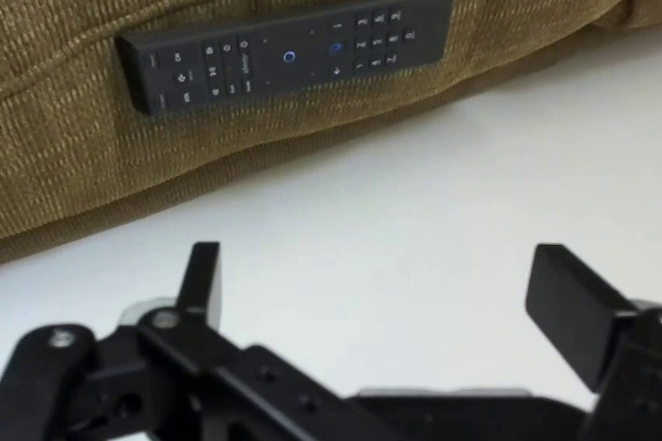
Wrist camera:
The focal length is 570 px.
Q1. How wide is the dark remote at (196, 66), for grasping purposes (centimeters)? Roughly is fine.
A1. 4

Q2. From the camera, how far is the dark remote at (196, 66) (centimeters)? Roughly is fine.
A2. 30

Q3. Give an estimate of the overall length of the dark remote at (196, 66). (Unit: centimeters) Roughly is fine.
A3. 19

